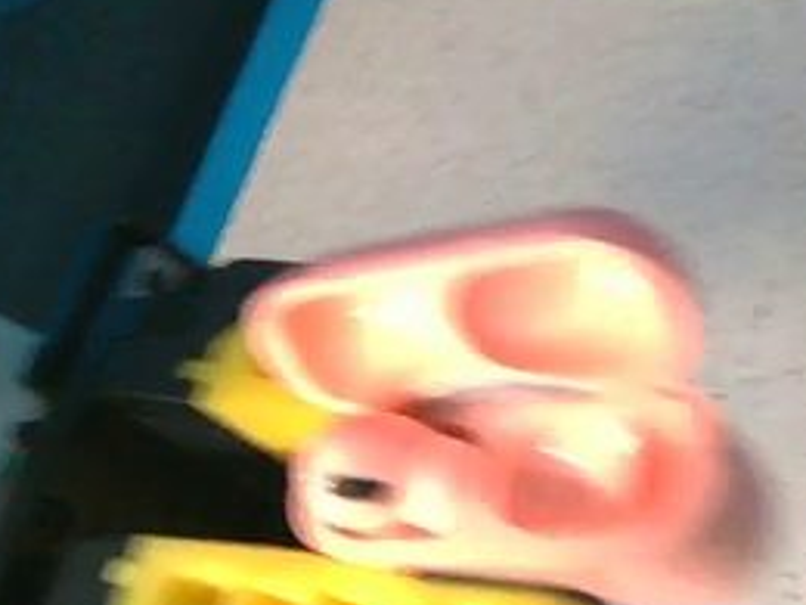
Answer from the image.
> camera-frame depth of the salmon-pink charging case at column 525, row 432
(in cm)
14.8
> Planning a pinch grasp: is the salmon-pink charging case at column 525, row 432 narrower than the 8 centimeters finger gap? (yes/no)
yes
